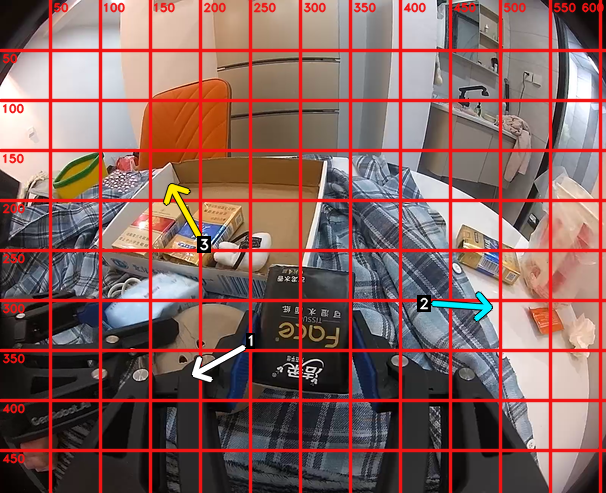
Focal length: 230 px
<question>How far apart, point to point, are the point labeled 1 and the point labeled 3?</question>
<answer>roughly 12.8 inches</answer>
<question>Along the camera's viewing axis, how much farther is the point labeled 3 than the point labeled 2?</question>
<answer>roughly 5.2 inches</answer>
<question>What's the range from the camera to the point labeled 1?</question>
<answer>roughly 2.7 inches</answer>
